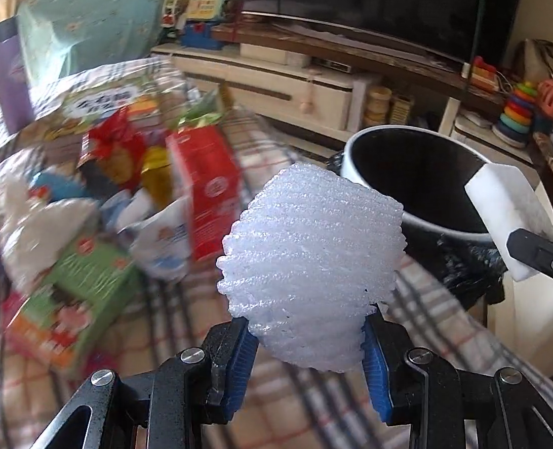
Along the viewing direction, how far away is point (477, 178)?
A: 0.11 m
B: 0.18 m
B
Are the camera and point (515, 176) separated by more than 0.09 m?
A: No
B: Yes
B
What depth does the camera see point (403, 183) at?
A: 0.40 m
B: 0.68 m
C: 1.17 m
A
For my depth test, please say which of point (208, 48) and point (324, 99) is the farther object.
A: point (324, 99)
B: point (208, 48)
B
